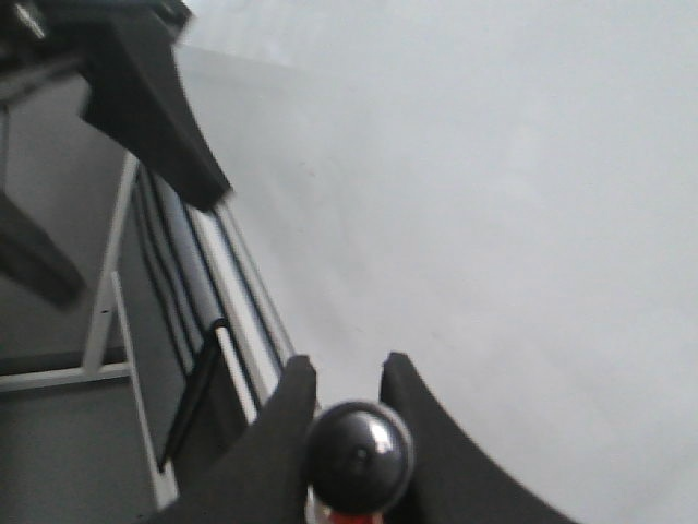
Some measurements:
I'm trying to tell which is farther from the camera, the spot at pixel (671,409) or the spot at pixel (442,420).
The spot at pixel (671,409)

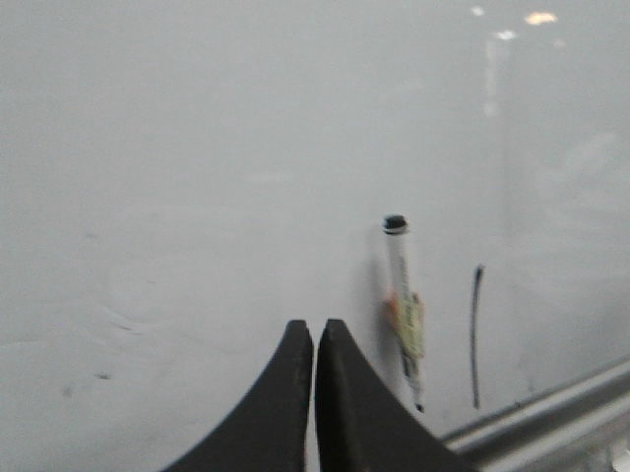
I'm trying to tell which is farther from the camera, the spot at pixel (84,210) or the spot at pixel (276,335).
The spot at pixel (276,335)

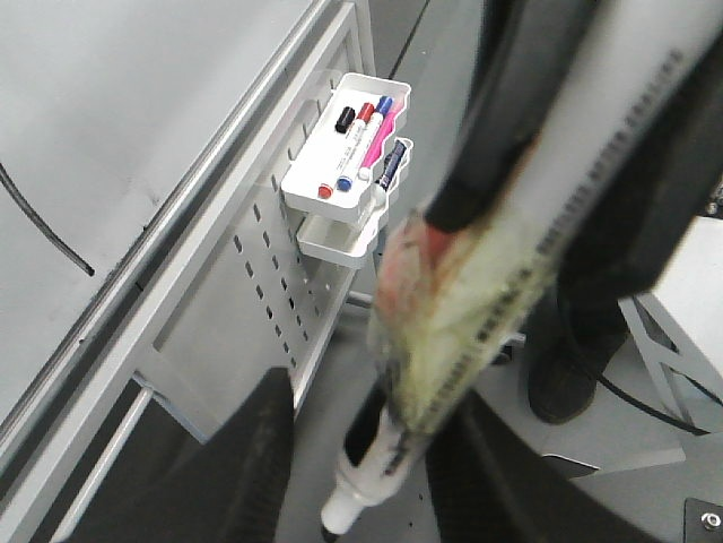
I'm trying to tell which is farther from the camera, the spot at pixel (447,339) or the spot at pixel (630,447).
The spot at pixel (630,447)

